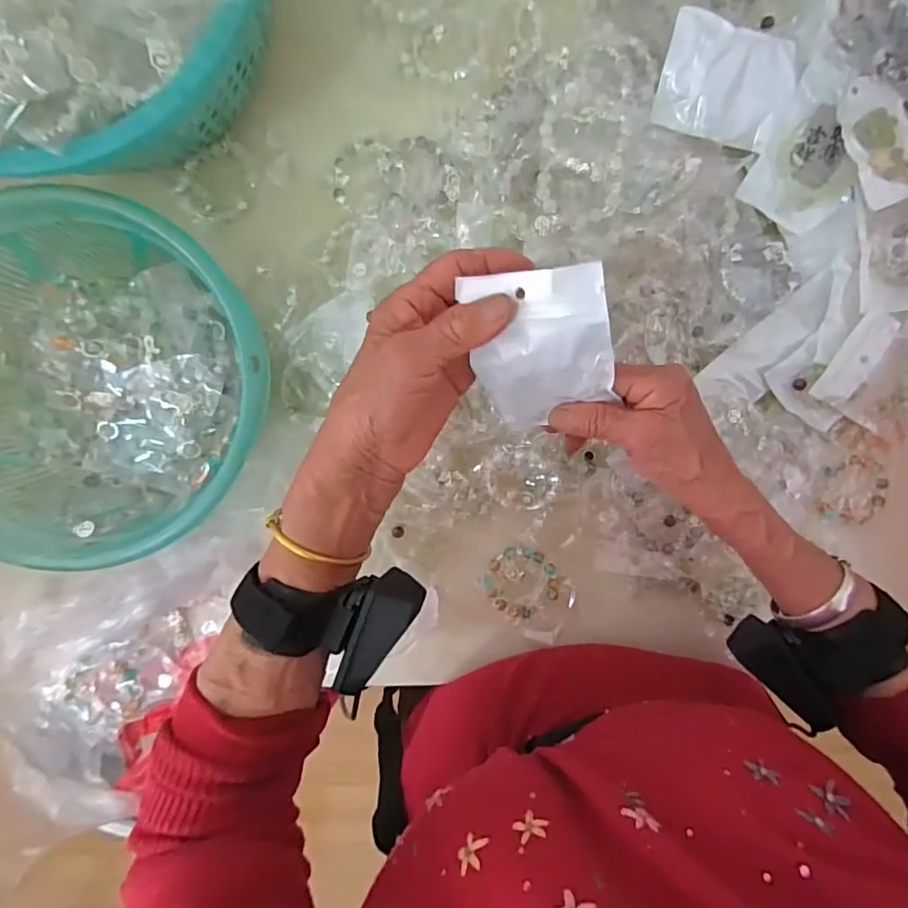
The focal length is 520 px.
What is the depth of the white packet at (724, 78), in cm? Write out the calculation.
Edge pixels: (664, 63), (794, 100)
Actual size ≈ 10.0 cm
Size in pixels = sqrt((794 - 664)^2 + (100 - 63)^2) = 135 px
Distance from the camera = focal length * actual size / size in pixels = 520 * 10.0 / 135 = 38.5 cm
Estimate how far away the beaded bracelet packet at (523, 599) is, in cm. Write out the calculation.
Edge pixels: (492, 558), (564, 623)
Actual size ≈ 8.1 cm
Size in pixels = sqrt((564 - 492)^2 + (623 - 558)^2) = 97 px
Distance from the camera = focal length * actual size / size in pixels = 520 * 8.1 / 97 = 43.4 cm
